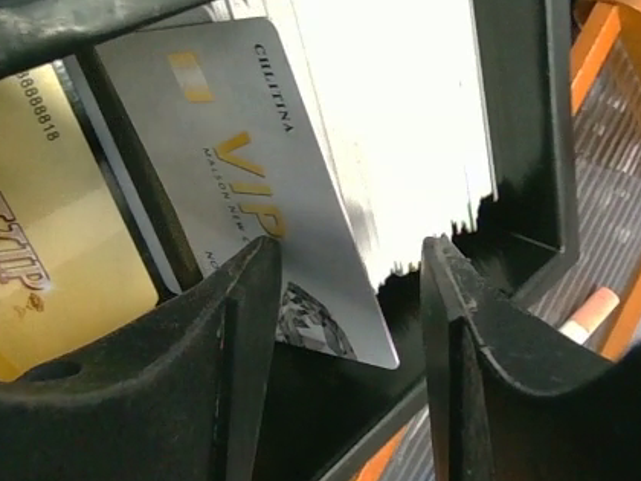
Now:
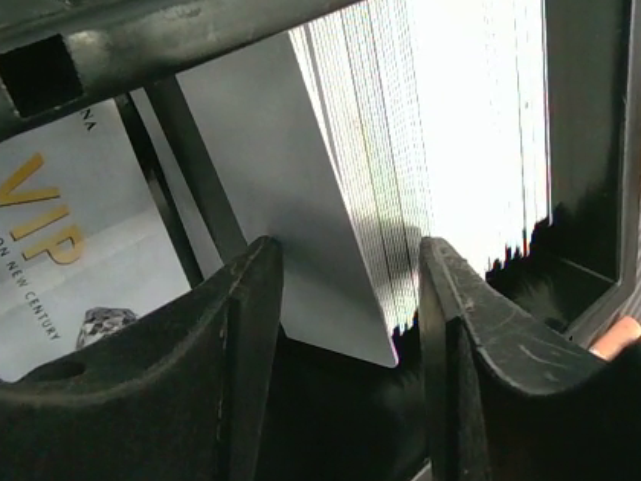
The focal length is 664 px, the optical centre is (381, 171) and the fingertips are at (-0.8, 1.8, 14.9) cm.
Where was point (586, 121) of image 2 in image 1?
[519, 97]
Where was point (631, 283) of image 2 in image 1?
[574, 250]
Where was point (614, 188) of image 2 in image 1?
[549, 159]
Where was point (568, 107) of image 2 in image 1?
[501, 84]
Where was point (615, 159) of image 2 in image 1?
[547, 132]
